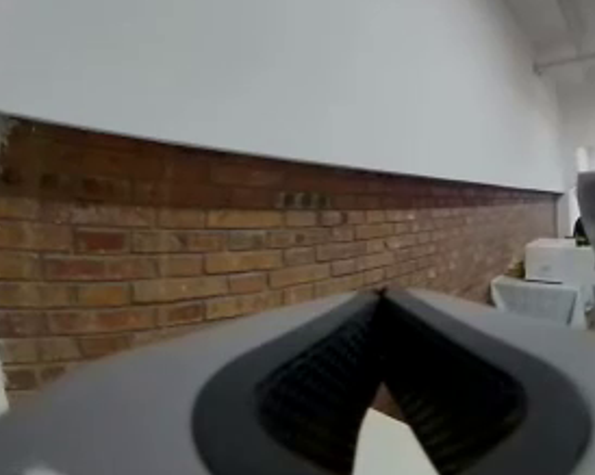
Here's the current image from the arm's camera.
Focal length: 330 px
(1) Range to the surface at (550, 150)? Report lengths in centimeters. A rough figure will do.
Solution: 298
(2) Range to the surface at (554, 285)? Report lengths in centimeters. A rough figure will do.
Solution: 180
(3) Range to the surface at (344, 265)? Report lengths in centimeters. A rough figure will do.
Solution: 119
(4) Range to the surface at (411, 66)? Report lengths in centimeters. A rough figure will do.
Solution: 110
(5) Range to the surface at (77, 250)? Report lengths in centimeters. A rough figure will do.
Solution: 69
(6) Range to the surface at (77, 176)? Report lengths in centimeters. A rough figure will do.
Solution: 67
